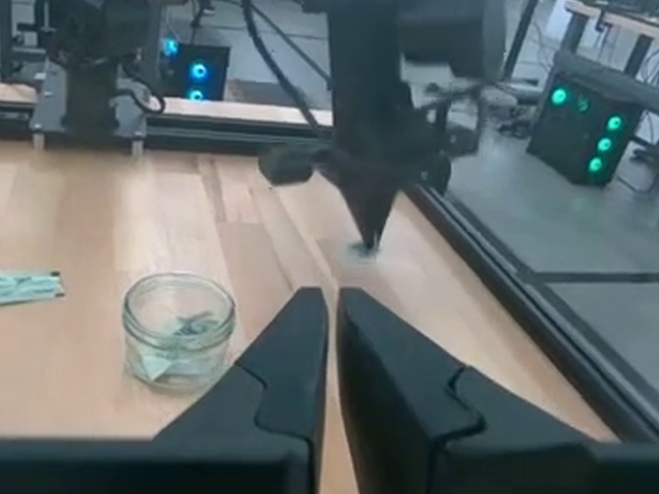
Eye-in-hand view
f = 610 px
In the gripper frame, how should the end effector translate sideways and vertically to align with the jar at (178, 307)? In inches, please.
left 2.8 inches, then down 5.4 inches
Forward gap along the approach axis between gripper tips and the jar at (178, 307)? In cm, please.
approx. 25.8 centimetres
